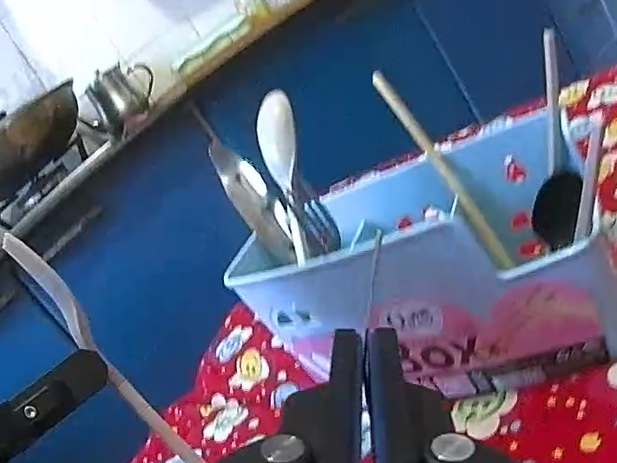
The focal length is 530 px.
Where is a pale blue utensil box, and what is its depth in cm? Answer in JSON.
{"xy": [475, 328], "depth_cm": 23.6}
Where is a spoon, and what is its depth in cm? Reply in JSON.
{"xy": [278, 117], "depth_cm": 30.8}
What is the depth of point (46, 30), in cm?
108.0
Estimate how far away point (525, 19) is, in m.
1.159
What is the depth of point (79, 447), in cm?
70.9
